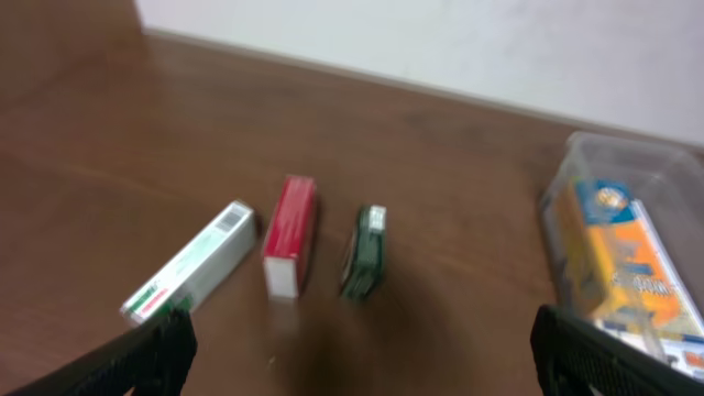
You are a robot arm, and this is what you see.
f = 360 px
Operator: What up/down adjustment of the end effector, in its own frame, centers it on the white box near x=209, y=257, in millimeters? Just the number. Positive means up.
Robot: -103
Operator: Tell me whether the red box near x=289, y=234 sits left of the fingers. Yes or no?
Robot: yes
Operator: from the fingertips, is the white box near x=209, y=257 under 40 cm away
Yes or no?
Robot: yes
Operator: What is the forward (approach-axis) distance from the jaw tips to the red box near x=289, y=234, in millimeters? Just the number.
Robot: 178
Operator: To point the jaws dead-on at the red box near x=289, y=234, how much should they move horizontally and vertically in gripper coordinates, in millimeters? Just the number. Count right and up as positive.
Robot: (-53, -82)
